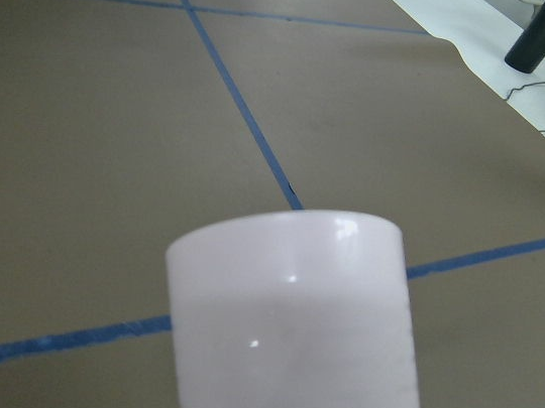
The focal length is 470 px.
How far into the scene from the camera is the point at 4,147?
31.5 centimetres

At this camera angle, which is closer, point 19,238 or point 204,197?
point 19,238

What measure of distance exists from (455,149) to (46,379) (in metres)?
0.44

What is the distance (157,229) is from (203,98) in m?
0.17

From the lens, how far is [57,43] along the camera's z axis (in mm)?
417

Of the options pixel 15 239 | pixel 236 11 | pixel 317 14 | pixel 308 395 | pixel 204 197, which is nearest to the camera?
pixel 308 395

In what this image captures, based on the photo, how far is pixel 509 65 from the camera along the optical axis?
1.07 m

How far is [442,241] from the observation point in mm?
393

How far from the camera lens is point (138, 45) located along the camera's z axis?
1.495 ft

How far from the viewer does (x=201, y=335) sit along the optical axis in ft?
0.34

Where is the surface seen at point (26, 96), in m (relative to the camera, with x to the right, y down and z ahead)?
(-0.193, -0.085, 0.357)

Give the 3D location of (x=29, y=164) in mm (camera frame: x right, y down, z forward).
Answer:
(-165, -27, 312)

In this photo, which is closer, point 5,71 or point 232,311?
point 232,311

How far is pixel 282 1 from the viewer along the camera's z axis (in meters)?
0.65

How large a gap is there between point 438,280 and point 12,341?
0.29 metres

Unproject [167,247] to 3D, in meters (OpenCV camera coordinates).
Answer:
(-0.068, 0.028, 0.301)

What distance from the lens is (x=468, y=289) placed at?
1.195 feet

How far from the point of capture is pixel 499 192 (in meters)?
0.47

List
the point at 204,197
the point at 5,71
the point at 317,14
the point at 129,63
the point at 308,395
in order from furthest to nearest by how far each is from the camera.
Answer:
the point at 317,14 > the point at 129,63 > the point at 5,71 > the point at 204,197 > the point at 308,395

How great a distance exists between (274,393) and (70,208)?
0.801 ft

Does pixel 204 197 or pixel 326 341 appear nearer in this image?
pixel 326 341

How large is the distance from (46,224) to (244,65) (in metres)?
0.28

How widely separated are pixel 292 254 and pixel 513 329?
313mm
